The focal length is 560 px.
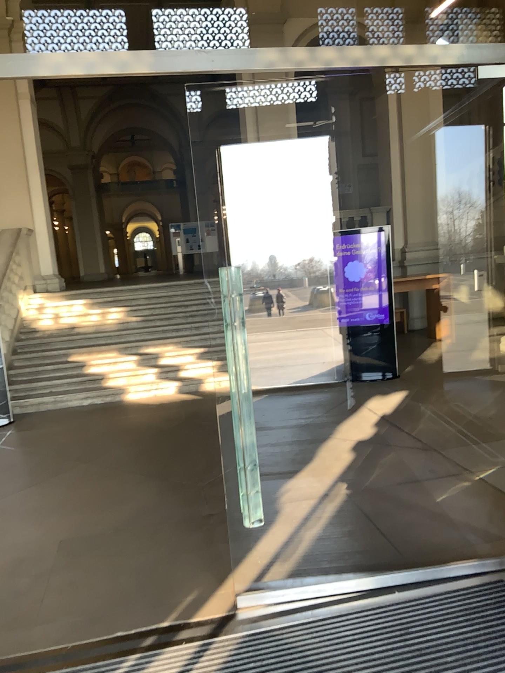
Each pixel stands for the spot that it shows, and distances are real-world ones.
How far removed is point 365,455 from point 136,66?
3.16 metres

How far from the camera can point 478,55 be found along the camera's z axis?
235cm

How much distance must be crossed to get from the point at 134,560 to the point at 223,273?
65.8 inches

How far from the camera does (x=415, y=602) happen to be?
2457 millimetres

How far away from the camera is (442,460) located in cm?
403

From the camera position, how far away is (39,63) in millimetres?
2064

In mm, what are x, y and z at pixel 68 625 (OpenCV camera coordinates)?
(-813, 1319, 2496)

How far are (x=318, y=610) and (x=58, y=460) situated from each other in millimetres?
2977

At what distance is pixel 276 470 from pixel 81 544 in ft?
4.87

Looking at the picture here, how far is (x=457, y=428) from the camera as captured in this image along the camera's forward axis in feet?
15.4

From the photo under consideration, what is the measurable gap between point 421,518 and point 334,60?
8.11 feet

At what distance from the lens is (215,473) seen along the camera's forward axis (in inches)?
164

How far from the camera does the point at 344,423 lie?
4969mm

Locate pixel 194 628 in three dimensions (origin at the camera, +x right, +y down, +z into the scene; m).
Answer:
(-0.25, 1.30, 2.43)

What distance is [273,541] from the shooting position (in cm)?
309

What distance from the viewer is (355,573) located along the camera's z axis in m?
2.71

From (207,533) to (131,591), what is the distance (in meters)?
0.62

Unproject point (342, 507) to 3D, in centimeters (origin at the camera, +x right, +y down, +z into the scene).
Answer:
(56, 110, 345)
